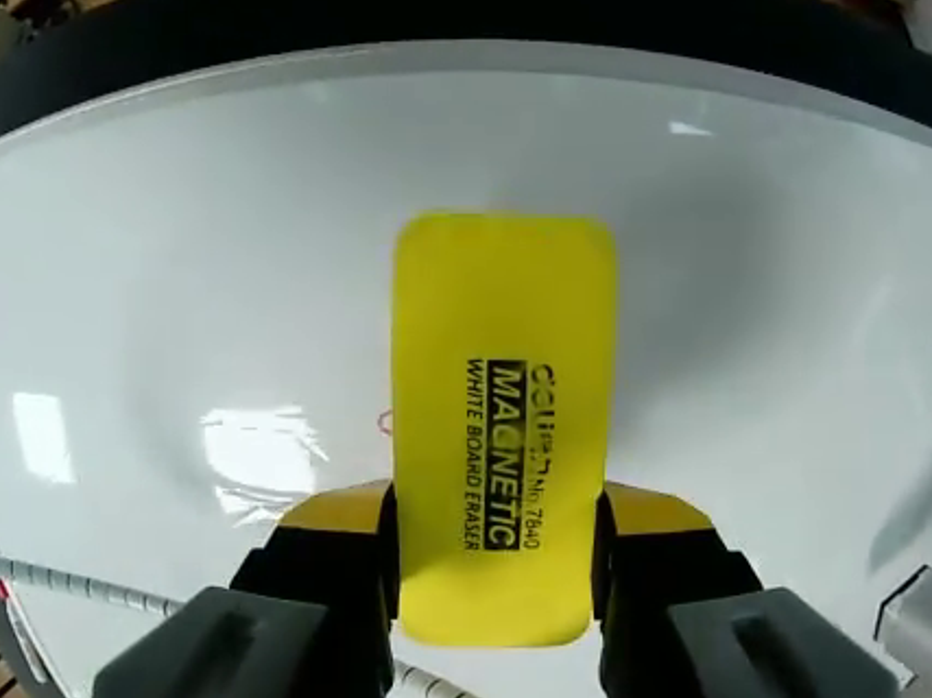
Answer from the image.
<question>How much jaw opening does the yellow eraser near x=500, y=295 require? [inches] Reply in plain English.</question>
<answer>The breadth of the yellow eraser near x=500, y=295 is about 1.7 in.</answer>
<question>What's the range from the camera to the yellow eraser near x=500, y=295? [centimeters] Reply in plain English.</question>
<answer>From where the picture was taken, the yellow eraser near x=500, y=295 is about 9.0 cm away.</answer>
